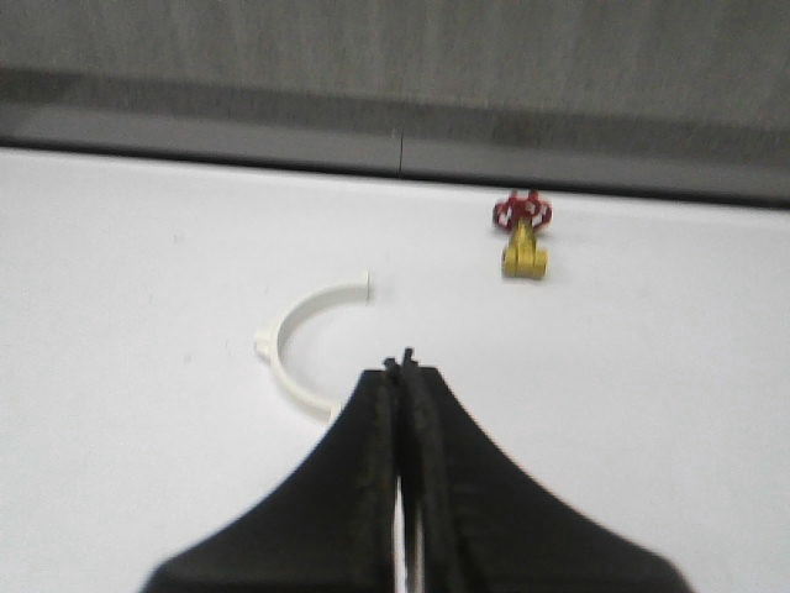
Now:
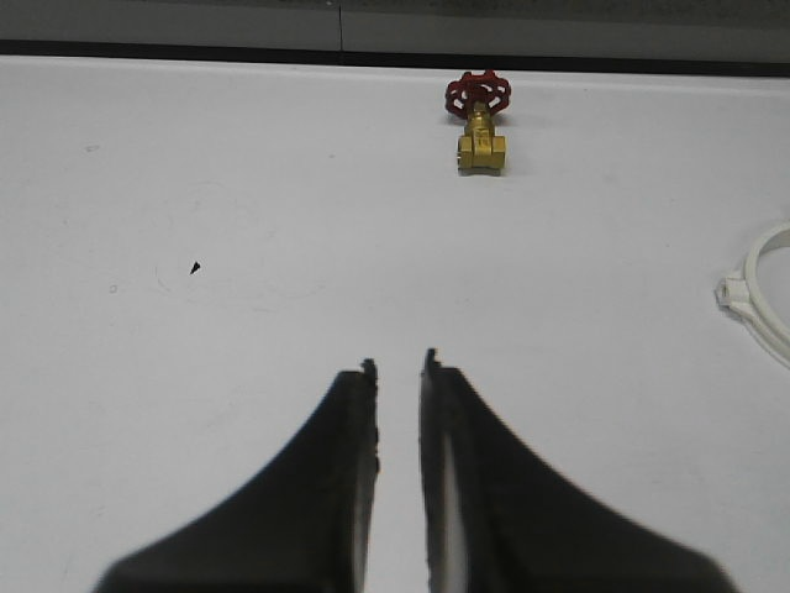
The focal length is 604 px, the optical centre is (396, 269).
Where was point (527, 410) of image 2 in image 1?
hidden
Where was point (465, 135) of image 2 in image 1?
[510, 247]
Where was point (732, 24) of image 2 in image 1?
[757, 165]
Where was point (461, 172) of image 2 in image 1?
[504, 279]
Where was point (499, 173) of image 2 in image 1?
[540, 281]
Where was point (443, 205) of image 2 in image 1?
[487, 307]
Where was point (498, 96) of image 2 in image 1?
[540, 216]
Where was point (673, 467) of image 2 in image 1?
[700, 571]
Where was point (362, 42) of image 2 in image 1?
[420, 162]
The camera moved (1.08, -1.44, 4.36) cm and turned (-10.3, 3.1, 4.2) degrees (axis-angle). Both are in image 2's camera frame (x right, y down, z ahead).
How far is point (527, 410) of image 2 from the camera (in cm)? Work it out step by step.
In image 1: hidden, so can't triangulate
Depth: about 34.7 cm
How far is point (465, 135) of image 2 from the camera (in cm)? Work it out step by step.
In image 1: (510, 247)
Lens distortion: small
With the camera's turn undone = (510, 247) rotated by (10.3, -3.1, -4.2) degrees = (473, 130)
Disparity in x = 473 - 465 = 8 px, too small to triangulate
Depth: about 46.5 cm
